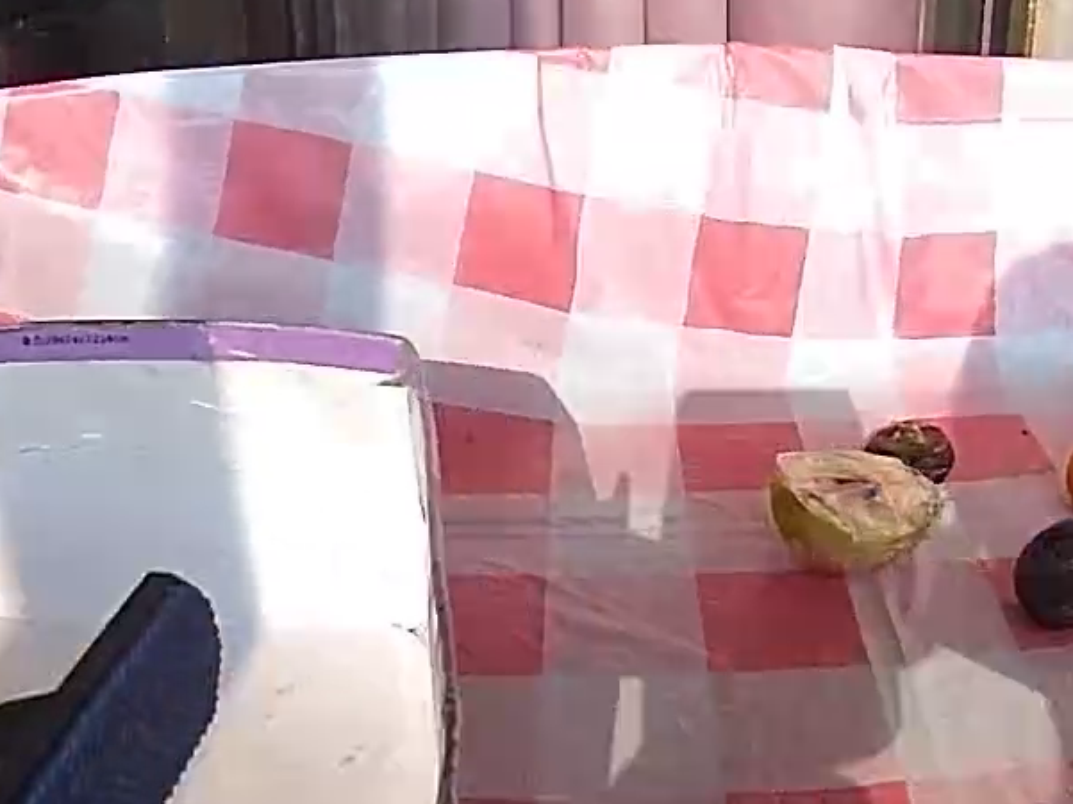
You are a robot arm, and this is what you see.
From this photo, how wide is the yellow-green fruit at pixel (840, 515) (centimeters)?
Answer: Maybe 6.6cm.
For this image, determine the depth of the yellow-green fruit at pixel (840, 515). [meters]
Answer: The yellow-green fruit at pixel (840, 515) sits about 0.397m away.
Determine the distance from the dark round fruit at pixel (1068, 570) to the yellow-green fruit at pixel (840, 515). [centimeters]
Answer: Estimated: 8.9cm.
